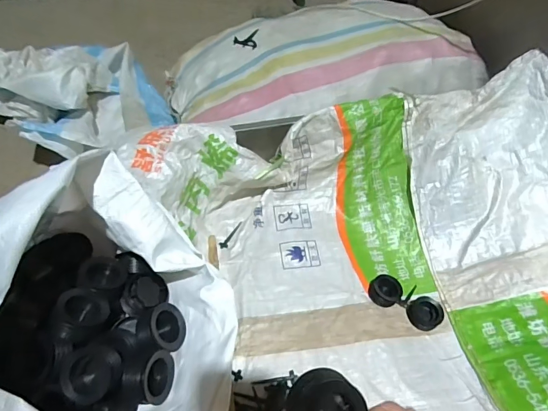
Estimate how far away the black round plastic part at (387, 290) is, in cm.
77.8
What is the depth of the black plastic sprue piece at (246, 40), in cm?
106.3
